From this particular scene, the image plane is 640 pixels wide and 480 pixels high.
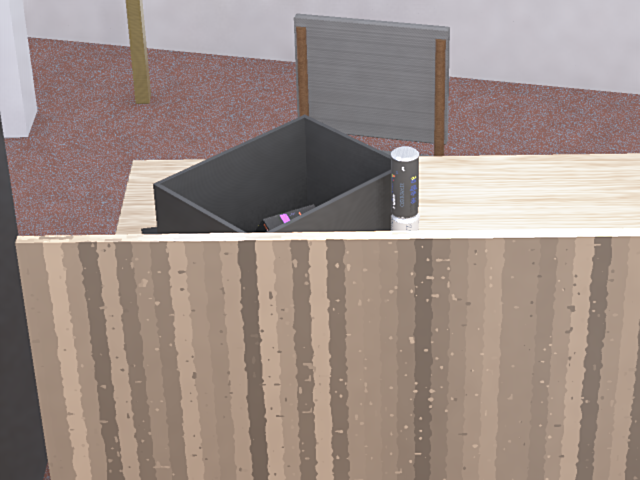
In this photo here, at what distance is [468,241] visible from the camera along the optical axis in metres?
2.458

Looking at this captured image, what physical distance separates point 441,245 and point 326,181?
3.033 ft

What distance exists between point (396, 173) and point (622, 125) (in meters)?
2.661

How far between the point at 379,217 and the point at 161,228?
42.8cm

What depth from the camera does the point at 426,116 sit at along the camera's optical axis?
4357 millimetres

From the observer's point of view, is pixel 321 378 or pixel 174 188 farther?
pixel 174 188

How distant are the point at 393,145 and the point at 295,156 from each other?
83.04 inches

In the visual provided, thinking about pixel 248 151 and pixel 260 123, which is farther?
pixel 260 123

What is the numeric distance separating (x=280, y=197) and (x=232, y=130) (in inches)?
87.32

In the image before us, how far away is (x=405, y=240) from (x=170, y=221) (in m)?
0.786

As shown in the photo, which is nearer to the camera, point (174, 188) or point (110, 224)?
point (174, 188)

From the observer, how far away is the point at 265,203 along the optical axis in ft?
10.988

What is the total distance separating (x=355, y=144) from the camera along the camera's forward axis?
3.240 metres

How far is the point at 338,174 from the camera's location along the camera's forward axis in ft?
10.897

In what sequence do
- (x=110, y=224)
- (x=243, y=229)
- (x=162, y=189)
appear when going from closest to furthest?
1. (x=162, y=189)
2. (x=243, y=229)
3. (x=110, y=224)

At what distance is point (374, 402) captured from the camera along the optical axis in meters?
2.626

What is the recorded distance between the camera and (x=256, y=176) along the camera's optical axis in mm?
3299

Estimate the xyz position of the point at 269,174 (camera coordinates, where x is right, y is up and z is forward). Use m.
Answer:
(-0.104, 0.135, 3.324)

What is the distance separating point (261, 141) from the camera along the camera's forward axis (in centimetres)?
327.0

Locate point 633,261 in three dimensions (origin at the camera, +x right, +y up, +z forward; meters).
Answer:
(0.481, -0.033, 2.471)

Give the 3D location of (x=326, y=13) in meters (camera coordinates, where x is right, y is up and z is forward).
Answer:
(0.024, 0.825, 5.867)

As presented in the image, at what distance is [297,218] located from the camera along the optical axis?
2993 millimetres

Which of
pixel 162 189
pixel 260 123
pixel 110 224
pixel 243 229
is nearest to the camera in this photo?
pixel 162 189
